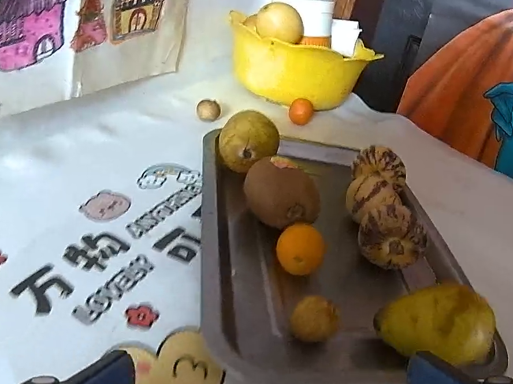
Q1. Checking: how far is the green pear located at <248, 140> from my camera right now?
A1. 35.0 cm

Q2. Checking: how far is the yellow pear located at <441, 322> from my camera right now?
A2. 22.4 cm

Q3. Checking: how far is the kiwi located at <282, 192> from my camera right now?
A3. 29.9 cm

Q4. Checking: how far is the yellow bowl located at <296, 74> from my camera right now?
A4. 49.1 cm

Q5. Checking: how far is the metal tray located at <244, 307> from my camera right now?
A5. 25.5 cm

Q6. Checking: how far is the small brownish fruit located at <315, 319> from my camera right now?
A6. 23.4 cm

